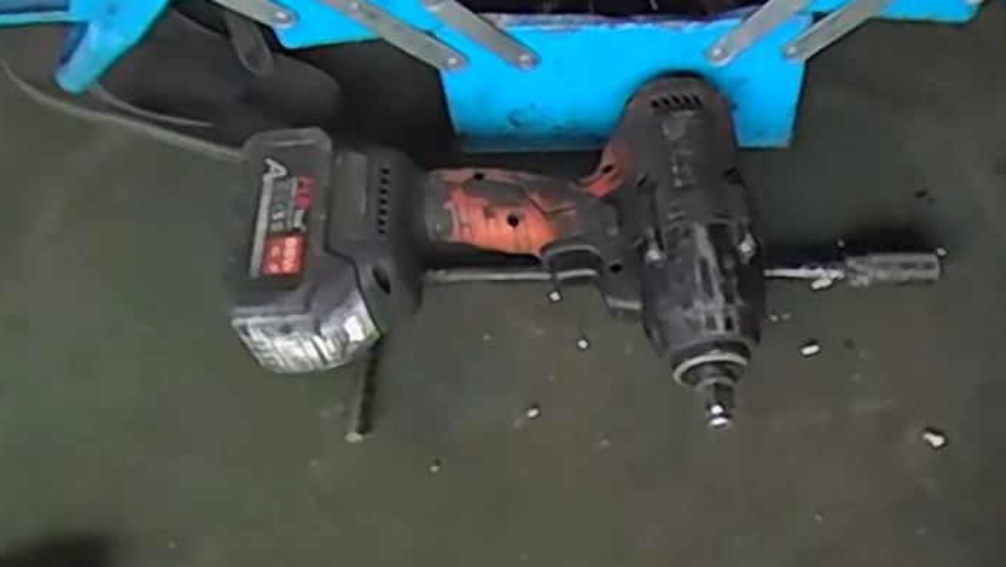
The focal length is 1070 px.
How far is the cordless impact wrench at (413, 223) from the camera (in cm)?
56.0
